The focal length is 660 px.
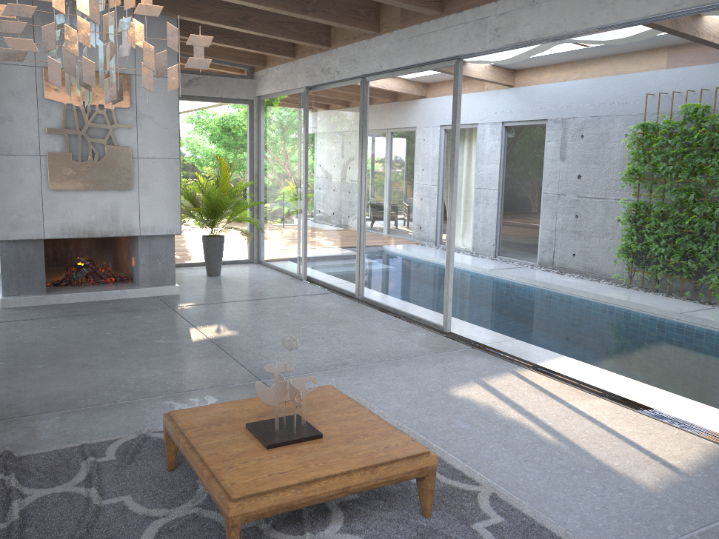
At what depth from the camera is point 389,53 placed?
7.13m

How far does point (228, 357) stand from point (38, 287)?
10.8 ft

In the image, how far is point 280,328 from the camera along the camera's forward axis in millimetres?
6815

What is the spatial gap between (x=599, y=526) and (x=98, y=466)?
2666 millimetres

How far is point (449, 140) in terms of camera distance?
655cm

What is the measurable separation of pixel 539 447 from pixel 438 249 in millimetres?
3045

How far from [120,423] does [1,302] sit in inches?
158

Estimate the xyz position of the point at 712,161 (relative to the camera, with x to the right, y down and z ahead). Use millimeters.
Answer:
(4410, -1355, 8197)

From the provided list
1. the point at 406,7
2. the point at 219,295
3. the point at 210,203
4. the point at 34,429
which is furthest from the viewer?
the point at 210,203

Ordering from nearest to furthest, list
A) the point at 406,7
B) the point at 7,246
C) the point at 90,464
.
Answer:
the point at 90,464
the point at 406,7
the point at 7,246

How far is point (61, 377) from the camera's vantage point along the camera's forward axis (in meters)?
5.14

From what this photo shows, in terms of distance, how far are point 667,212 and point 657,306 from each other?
1.46 meters

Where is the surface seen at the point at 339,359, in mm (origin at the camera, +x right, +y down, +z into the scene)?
(-176, 793, 5795)

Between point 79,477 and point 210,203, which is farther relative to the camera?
point 210,203

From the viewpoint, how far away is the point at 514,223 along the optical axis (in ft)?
38.7

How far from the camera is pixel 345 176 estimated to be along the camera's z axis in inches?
333

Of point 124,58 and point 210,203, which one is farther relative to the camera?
point 210,203

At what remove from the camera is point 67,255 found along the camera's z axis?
31.5 feet

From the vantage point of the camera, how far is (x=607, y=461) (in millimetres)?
3907

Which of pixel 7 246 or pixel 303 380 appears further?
pixel 7 246

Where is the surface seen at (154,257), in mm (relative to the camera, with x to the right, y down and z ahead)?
(-2592, -155, 8291)

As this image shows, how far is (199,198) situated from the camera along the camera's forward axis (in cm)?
1049

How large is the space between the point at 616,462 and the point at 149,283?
615cm
